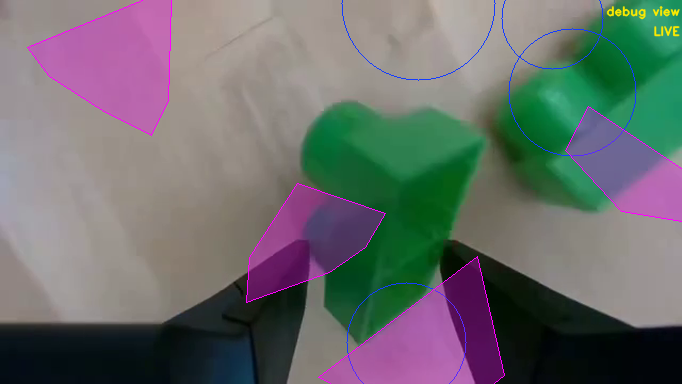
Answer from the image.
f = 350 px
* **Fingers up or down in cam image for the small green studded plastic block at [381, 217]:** up
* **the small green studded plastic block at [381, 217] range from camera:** 80 mm
